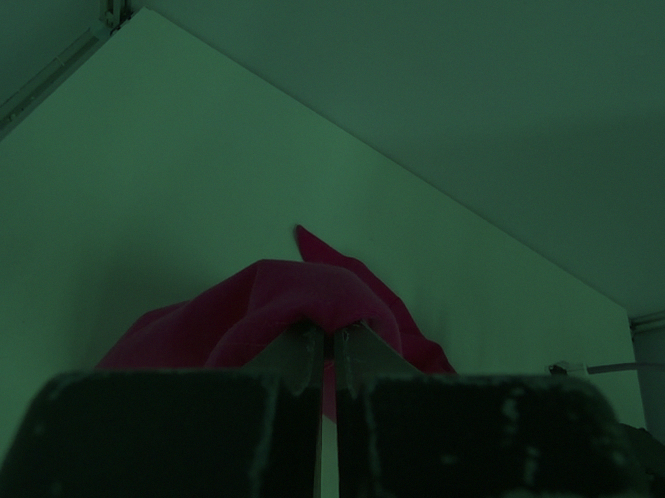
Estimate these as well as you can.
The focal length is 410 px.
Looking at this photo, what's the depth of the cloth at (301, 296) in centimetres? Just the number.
12.3

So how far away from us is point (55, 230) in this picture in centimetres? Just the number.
41.6

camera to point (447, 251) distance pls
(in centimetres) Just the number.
68.0

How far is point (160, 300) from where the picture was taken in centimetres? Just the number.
43.3

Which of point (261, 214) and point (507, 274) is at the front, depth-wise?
point (261, 214)

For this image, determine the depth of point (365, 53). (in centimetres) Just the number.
57.0

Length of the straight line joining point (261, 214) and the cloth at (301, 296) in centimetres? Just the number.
42.9

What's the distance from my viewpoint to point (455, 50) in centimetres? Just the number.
53.2

